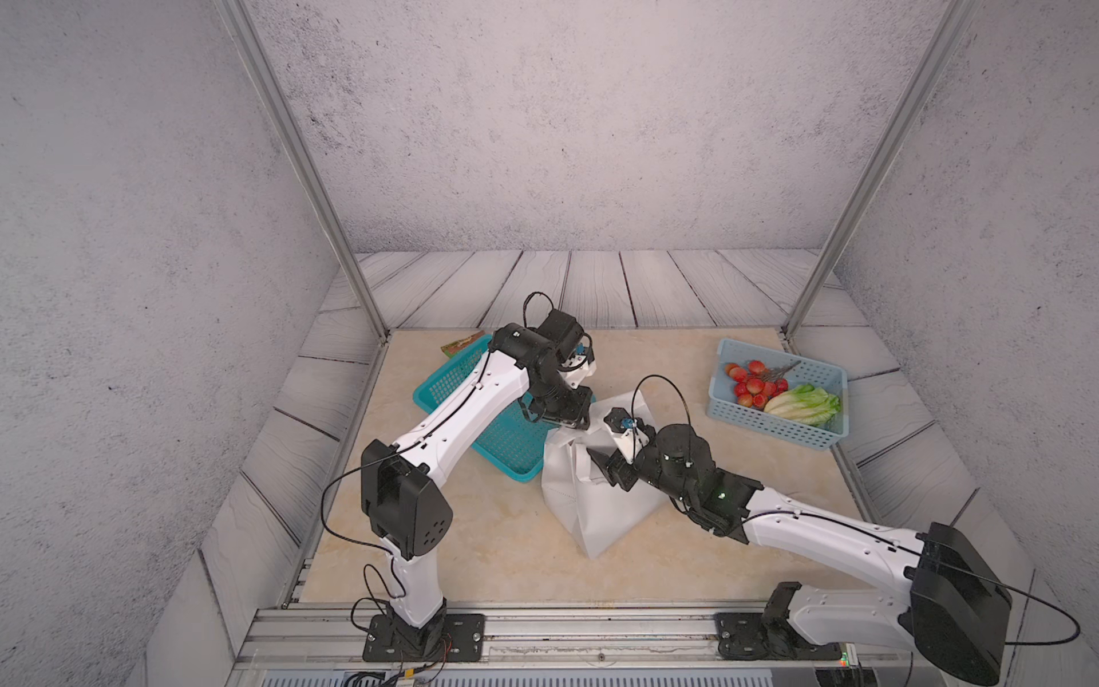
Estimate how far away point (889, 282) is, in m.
0.901
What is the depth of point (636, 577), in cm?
81.8
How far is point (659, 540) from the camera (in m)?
0.863
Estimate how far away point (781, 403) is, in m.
1.000
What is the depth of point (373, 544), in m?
0.528
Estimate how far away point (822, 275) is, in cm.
110.1
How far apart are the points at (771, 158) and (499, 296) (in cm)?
72.0
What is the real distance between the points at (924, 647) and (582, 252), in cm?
91.2
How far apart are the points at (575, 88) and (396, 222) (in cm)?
50.3
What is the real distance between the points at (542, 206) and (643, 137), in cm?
25.8
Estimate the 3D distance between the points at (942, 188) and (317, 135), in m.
1.185
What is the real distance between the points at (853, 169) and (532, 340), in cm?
84.2
